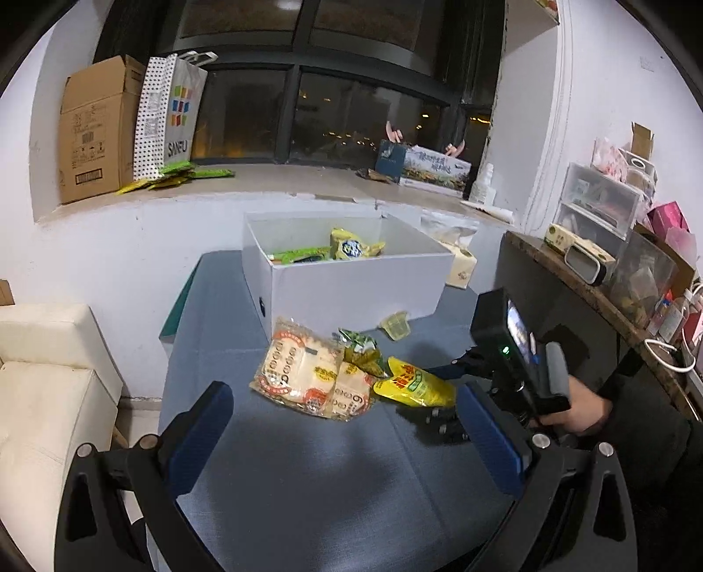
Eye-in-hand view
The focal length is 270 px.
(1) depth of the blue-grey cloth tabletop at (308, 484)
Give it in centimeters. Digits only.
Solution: 20.1
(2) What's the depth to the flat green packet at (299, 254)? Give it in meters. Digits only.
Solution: 0.416
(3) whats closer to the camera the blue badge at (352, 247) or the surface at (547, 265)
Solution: blue badge at (352, 247)
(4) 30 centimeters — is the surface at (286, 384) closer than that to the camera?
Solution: yes
